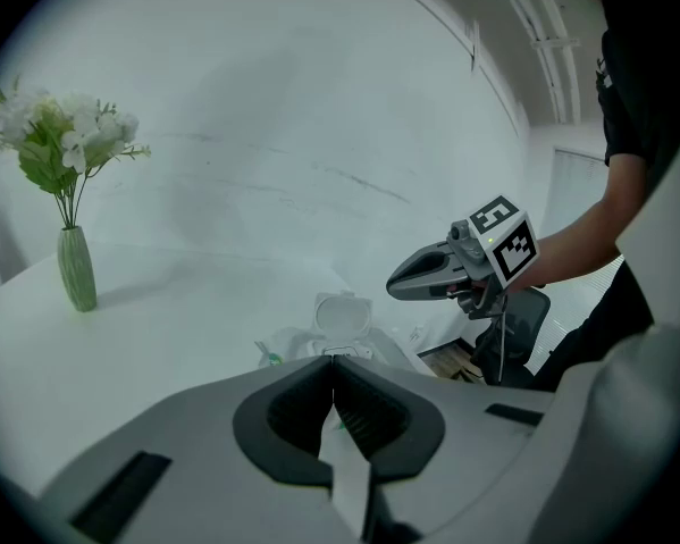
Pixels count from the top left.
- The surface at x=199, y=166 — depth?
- around 343 mm
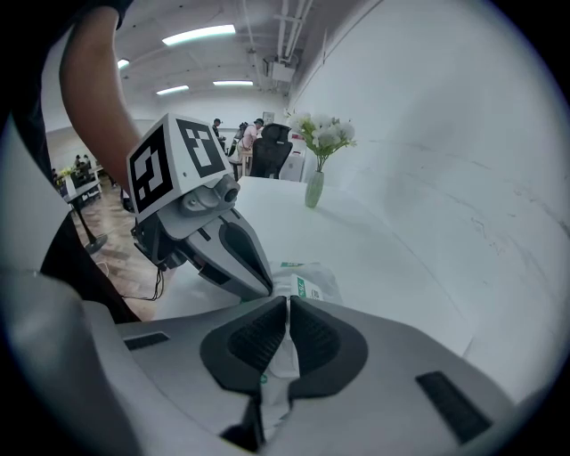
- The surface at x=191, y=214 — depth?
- around 105 mm
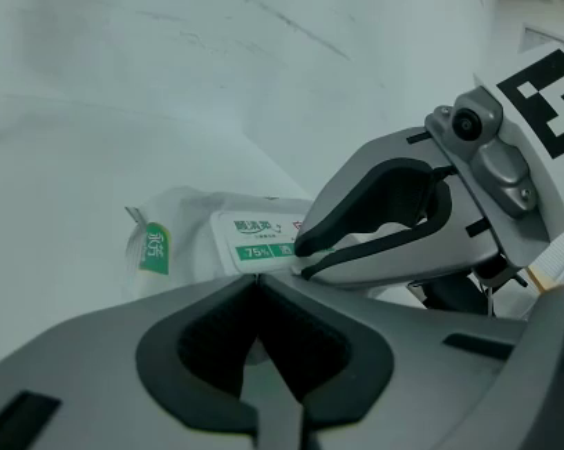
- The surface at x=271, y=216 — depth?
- around 156 mm
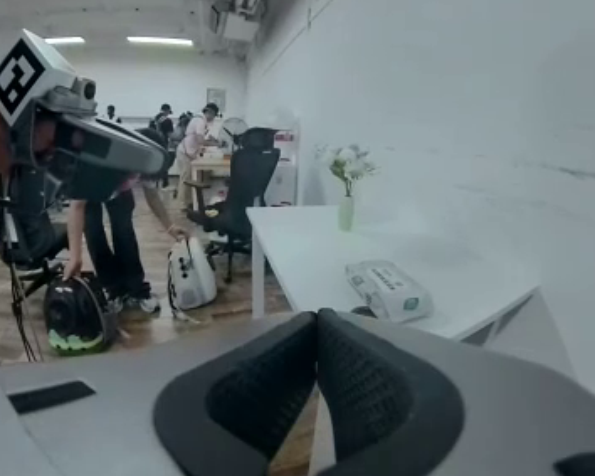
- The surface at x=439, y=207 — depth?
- around 895 mm
